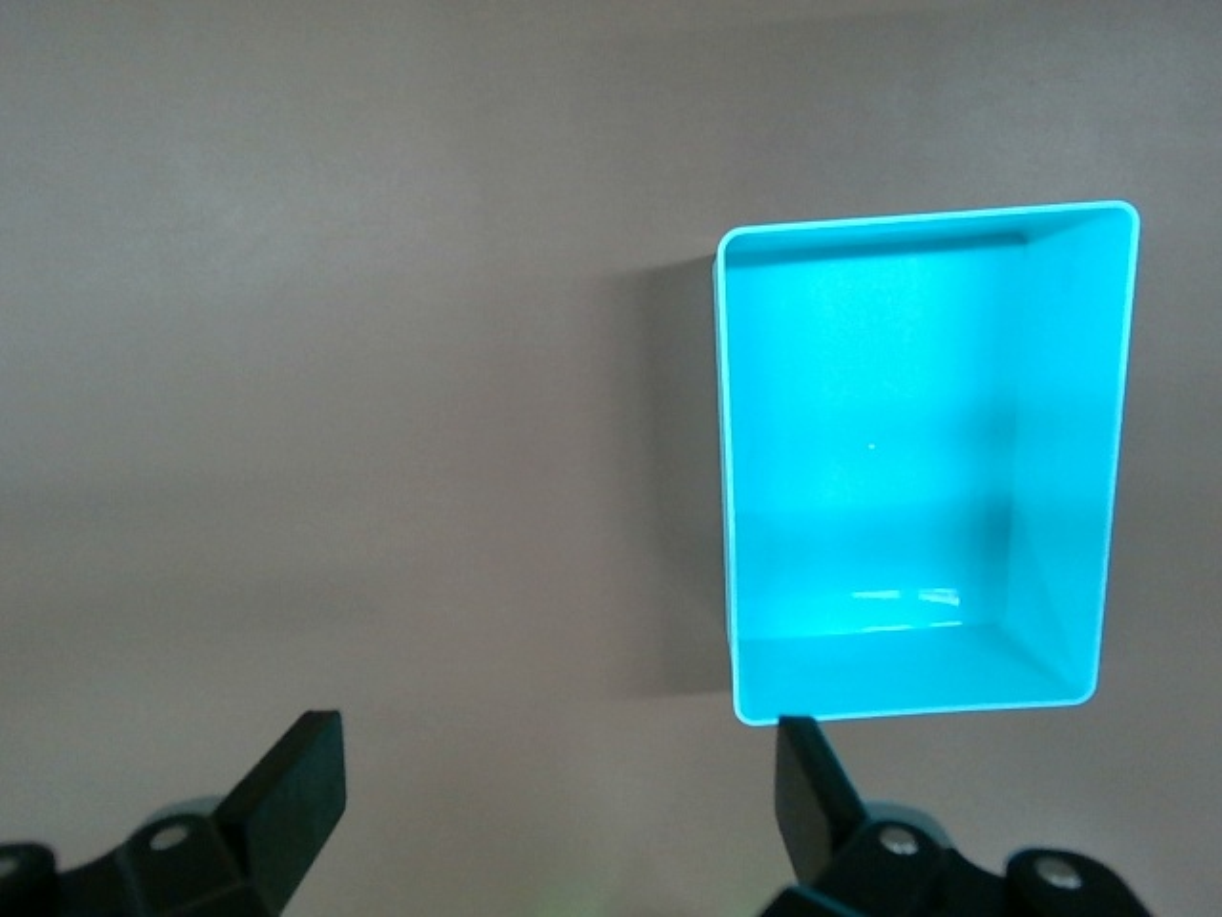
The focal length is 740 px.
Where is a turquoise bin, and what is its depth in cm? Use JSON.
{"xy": [923, 367], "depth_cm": 53.0}
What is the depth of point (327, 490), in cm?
55.4
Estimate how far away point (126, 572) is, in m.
0.570
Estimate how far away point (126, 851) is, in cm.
10.3
